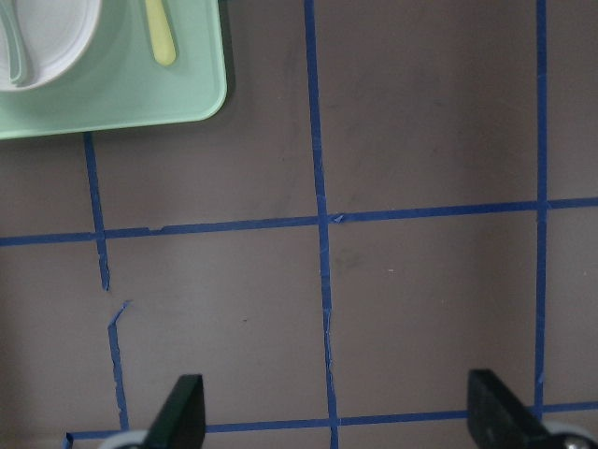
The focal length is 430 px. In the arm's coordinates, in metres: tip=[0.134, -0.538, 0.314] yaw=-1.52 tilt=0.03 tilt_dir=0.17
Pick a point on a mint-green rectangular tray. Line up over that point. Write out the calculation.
Mint-green rectangular tray: at (117, 88)
Going straight down, the gripper lands at: (315, 257)
Gap right in the picture ~ -0.202 m
Gap up in the picture ~ 0.184 m
Picture right, in the arm's axes = (cos(yaw), sin(yaw)) = (cos(-1.52), sin(-1.52)) = (0.051, -0.999)
Picture up, in the arm's axes = (-sin(yaw), cos(yaw)) = (0.999, 0.051)
Move = gap right * picture right + gap up * picture up = -0.202 * (0.051, -0.999) + 0.184 * (0.999, 0.051) = (0.174, 0.211) m
New position = tip + move = (0.134, -0.538) + (0.174, 0.211) = (0.308, -0.327) m
Length of the move = sqrt(0.174**2 + 0.211**2) = 0.273 m
Lined up already (within 0.02 m)? 0.273 >= 0.02, so no
